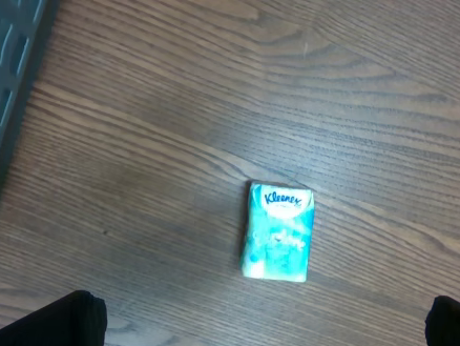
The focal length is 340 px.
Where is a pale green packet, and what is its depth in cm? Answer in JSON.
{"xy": [276, 251], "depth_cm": 26.9}
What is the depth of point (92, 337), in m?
0.10
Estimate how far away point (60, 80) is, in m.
0.27
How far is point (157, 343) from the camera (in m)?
0.29
